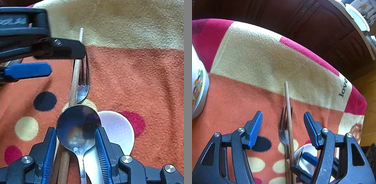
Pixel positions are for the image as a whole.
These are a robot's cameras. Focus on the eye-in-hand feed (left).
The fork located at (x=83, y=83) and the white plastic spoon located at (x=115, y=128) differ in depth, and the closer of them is the white plastic spoon.
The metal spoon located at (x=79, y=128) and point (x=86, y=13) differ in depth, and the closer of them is the metal spoon located at (x=79, y=128).
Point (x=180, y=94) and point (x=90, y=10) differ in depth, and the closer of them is point (x=180, y=94).
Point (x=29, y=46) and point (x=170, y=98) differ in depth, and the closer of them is point (x=29, y=46).
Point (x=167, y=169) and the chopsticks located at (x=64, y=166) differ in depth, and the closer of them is point (x=167, y=169).
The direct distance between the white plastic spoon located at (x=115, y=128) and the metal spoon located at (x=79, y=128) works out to 3 centimetres.
